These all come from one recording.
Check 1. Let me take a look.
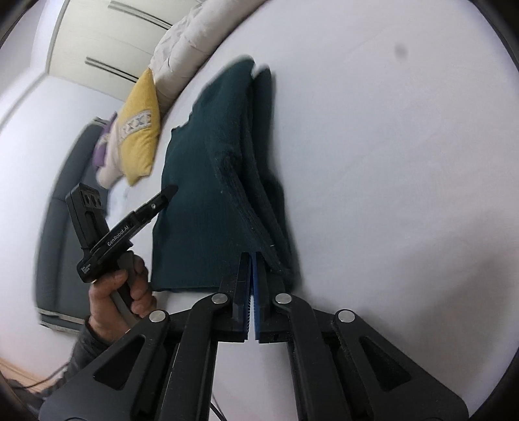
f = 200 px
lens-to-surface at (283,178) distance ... 143 mm
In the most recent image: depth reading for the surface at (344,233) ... 101 mm
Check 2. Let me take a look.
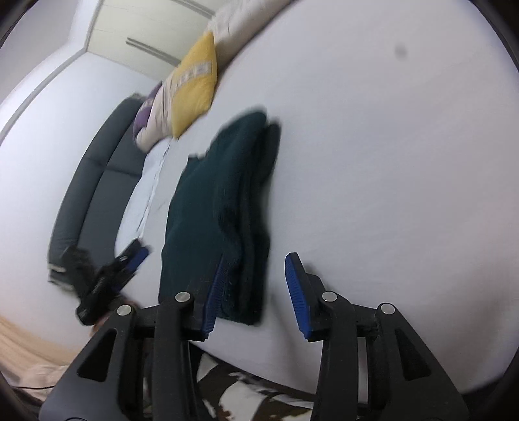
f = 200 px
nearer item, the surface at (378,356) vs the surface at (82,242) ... the surface at (378,356)
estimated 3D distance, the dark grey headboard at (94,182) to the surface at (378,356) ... 1882 mm
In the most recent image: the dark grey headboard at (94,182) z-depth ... 1285 mm
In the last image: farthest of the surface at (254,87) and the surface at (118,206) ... the surface at (118,206)
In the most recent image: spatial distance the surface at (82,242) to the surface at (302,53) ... 1815 mm
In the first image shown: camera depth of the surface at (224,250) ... 160 mm
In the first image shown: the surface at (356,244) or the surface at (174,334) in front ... the surface at (174,334)
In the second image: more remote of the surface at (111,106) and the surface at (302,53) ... the surface at (111,106)
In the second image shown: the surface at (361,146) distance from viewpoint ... 104 mm
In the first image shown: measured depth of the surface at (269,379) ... 102 mm
